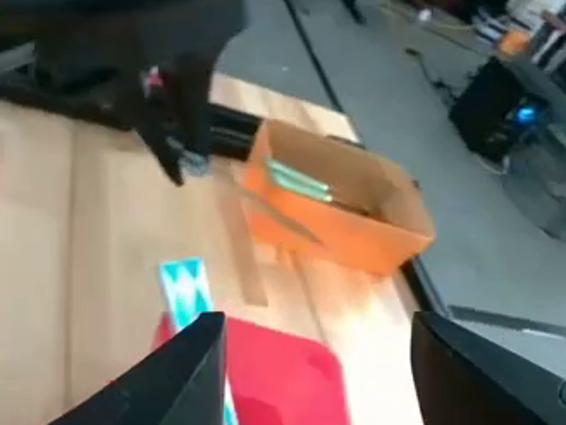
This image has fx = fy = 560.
Of the point at (449, 365) and the point at (179, 92), the one in front from the camera's view is the point at (449, 365).
The point at (386, 210) sits 0.646 m from the camera.
In the real scene, the point at (386, 210) and the point at (31, 145) are separated by 0.376 m, point to point.
The point at (449, 365) and the point at (535, 289) are 2.734 m apart.
The distance from the camera to the point at (535, 289) exceeds that to the point at (233, 363) by 2.177 m.
The camera's distance to the point at (221, 241) comes out to 0.507 m.
The point at (31, 145) is at a depth of 0.485 m.
